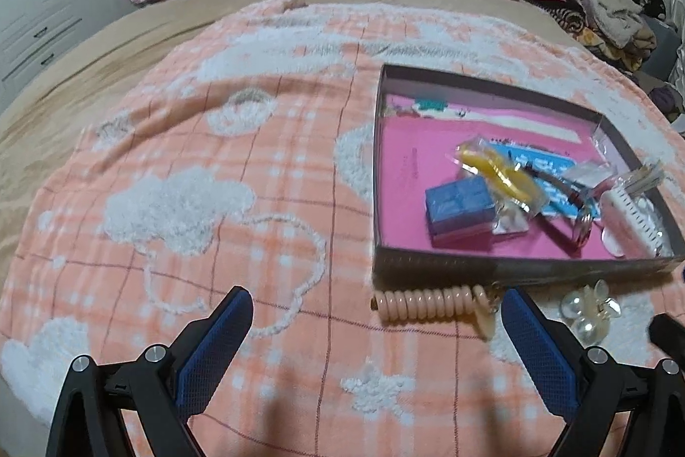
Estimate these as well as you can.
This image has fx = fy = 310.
[request] Planning a pinch grasp: is the small blue box narrower than the 3 centimeters finger gap?
(1) Yes (2) No
[reply] (2)
[request] Check which of the orange blanket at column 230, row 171 and the small blue box is farther from the camera.
(1) the small blue box (2) the orange blanket
[reply] (2)
